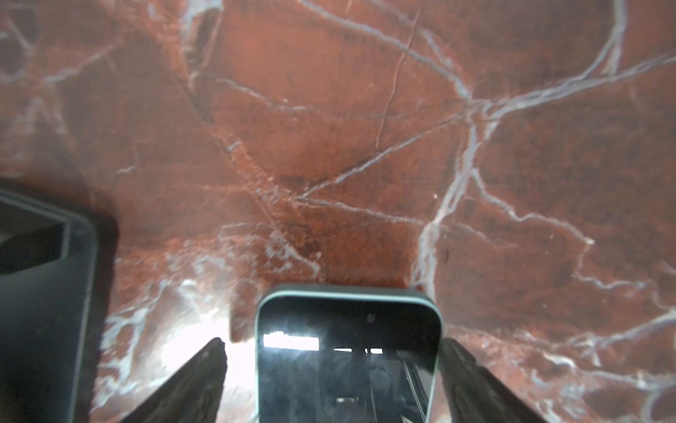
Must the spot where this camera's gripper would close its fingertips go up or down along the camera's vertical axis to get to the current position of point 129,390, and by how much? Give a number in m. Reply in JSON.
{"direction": "down", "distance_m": 0.024}

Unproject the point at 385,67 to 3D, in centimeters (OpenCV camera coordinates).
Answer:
(2.0, -4.7, 8.2)

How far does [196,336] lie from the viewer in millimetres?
102

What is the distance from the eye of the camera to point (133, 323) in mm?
100

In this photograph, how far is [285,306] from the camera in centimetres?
9.0

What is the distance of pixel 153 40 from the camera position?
8.0 centimetres

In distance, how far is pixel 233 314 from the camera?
100 millimetres

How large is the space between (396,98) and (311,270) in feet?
0.224

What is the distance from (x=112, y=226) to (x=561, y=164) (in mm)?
171

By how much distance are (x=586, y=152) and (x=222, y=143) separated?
0.134 meters

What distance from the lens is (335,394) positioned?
10.0cm

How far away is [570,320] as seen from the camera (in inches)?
4.01

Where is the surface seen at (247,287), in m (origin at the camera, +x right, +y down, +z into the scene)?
(-0.033, 0.028, 0.098)

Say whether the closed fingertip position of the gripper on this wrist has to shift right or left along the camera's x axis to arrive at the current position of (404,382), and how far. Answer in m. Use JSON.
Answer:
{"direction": "right", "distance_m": 0.032}

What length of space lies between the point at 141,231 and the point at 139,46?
0.061m

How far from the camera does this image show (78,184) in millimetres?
89

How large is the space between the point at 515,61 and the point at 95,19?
142mm

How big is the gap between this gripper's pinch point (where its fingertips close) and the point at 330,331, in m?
0.008

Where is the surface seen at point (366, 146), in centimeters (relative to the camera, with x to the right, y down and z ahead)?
(1.4, -2.3, 8.7)

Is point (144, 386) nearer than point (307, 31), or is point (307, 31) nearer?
point (307, 31)

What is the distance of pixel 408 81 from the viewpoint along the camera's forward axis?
0.272 ft

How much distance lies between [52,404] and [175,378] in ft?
0.259

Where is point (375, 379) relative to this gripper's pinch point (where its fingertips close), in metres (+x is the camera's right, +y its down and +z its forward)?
(0.020, 0.013, 0.003)
